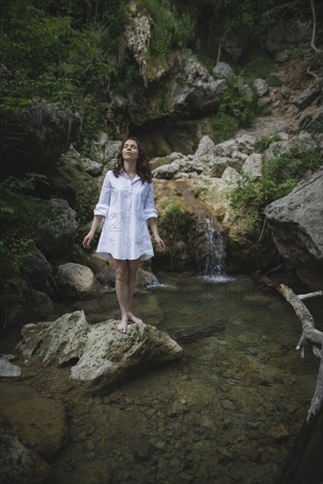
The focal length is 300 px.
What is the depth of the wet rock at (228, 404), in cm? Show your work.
Endpoints: (221, 404), (234, 404)
Real size ≈ 12.5 cm
Size in pixels = 234 − 221 = 13 px
Depth = focal length × real size ÷ size in pixels = 300 × 12.5 ÷ 13 = 288.5 cm
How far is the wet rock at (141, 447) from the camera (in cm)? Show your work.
Endpoints: (143, 434), (143, 460)
Real size ≈ 21.1 cm
Size in pixels = 460 − 434 = 26 px
Depth = focal length × real size ÷ size in pixels = 300 × 21.1 ÷ 26 = 243.5 cm
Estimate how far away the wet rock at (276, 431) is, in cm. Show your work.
Endpoints: (267, 433), (288, 433)
Real size ≈ 17.9 cm
Size in pixels = 288 − 267 = 21 px
Depth = focal length × real size ÷ size in pixels = 300 × 17.9 ÷ 21 = 255.7 cm
